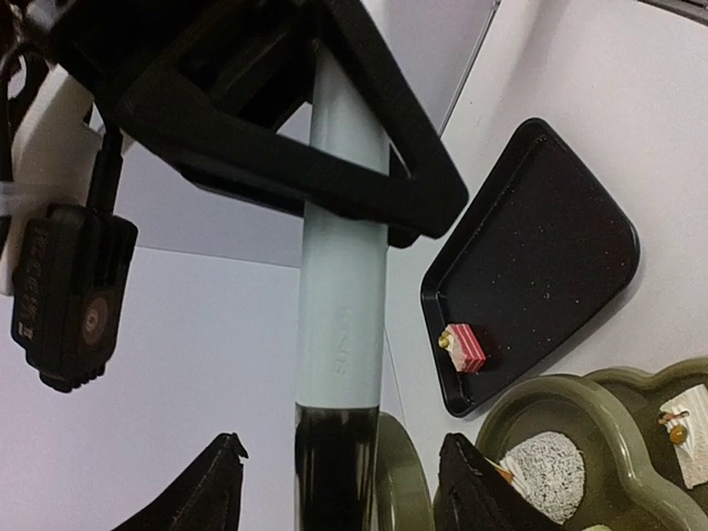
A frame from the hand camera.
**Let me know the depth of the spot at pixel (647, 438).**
209 mm

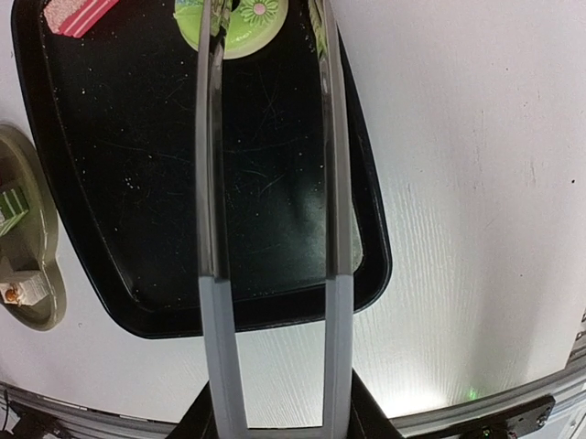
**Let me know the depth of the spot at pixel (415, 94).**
177 mm

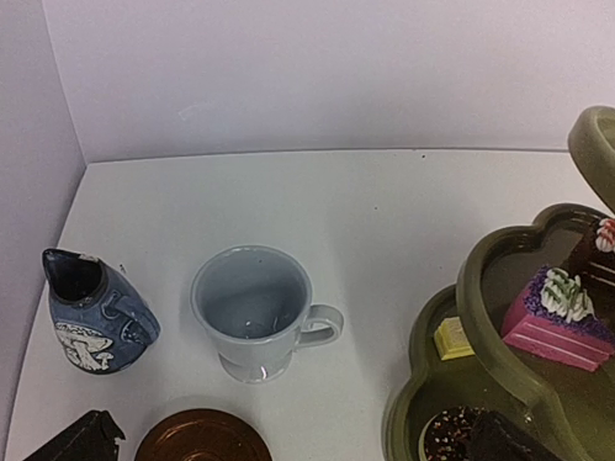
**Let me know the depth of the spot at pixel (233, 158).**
560 mm

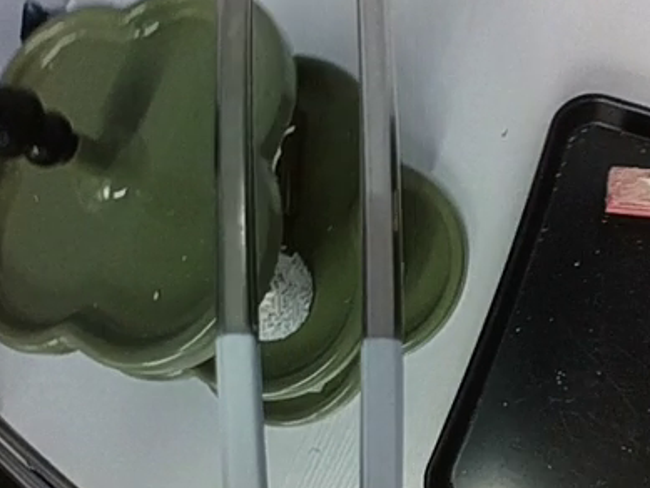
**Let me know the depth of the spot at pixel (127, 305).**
239 mm

